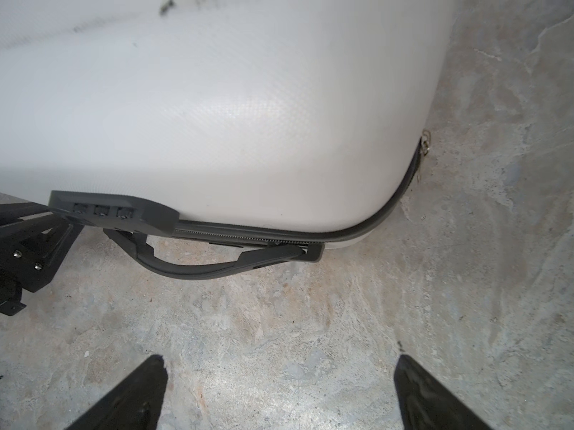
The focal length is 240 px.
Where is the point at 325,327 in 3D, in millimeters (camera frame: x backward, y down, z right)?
(-237, 106, 37)

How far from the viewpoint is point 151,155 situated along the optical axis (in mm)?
98

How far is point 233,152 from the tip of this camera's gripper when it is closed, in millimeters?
79

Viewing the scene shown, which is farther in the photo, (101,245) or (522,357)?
(101,245)

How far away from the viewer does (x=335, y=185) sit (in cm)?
10.3

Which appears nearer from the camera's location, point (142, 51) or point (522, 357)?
point (142, 51)

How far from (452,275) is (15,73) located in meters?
0.307

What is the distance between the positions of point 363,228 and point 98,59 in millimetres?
139

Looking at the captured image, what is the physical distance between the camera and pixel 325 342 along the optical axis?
0.767 ft

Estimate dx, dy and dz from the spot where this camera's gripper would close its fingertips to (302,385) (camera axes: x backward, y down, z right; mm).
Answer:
(-139, 101, 21)

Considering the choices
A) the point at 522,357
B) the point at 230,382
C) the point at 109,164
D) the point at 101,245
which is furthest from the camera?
the point at 101,245

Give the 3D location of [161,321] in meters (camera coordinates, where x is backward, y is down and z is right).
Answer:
(-0.284, 0.125, -0.156)

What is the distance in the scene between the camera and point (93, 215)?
0.125 metres

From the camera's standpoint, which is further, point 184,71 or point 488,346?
point 488,346

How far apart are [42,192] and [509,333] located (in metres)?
0.348

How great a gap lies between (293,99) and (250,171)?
0.030 meters

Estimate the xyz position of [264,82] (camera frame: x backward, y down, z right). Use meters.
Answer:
(-0.077, -0.038, -0.007)

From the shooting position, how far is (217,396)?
9.69 inches

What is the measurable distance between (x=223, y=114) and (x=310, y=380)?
23.9cm

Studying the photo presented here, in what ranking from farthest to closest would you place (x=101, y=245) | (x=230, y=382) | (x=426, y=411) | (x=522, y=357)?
1. (x=101, y=245)
2. (x=230, y=382)
3. (x=522, y=357)
4. (x=426, y=411)

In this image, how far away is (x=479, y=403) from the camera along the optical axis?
0.195m

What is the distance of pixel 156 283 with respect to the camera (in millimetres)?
298

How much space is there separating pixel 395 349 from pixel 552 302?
0.125 meters

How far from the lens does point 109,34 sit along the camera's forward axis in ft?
0.277

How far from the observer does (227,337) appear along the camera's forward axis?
259mm

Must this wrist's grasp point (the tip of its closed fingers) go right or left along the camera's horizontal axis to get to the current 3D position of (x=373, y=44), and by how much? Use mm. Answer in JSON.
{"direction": "right", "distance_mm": 32}

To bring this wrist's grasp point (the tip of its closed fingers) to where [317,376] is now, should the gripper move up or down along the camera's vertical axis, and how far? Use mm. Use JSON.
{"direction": "down", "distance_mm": 91}
